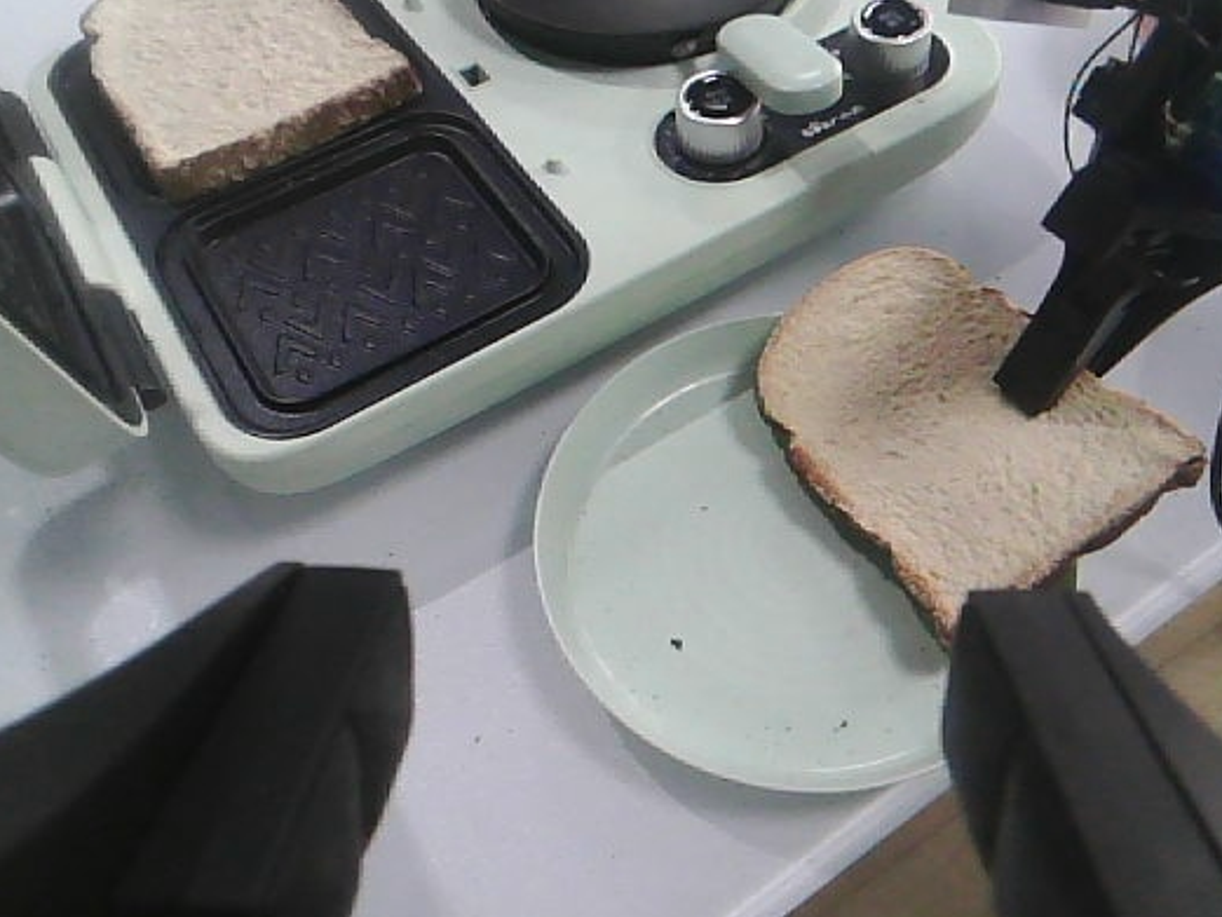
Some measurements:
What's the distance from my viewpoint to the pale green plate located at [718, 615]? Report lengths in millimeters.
392mm.
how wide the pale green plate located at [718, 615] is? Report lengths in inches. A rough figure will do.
4in.
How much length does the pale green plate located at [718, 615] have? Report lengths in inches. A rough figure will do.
6in.
